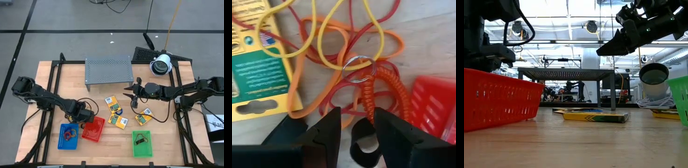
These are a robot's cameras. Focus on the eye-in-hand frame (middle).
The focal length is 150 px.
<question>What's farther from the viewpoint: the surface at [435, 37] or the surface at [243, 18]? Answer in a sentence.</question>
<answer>Of the surface at [435, 37] and the surface at [243, 18], the one farther from the camera is the surface at [435, 37].</answer>
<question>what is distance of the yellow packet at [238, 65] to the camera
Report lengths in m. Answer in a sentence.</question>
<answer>From the lens, the yellow packet at [238, 65] is about 0.102 metres away.</answer>
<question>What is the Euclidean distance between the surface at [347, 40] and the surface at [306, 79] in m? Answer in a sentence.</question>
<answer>The distance of the surface at [347, 40] from the surface at [306, 79] is about 0.045 metres.</answer>
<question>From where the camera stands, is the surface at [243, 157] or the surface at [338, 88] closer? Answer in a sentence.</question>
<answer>Comparing how far the surface at [243, 157] and the surface at [338, 88] are from the camera, the nearer is the surface at [243, 157].</answer>
